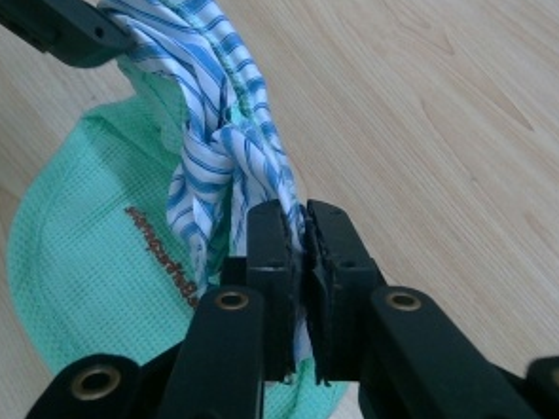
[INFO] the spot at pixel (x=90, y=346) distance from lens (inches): 6.8
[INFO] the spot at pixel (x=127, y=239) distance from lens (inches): 7.6
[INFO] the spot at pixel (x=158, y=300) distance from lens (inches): 7.3
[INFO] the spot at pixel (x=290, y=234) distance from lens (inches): 3.5
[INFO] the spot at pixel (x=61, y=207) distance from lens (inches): 7.6
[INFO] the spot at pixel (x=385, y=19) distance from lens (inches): 11.3
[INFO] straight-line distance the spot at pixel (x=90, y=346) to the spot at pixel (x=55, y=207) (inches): 2.7
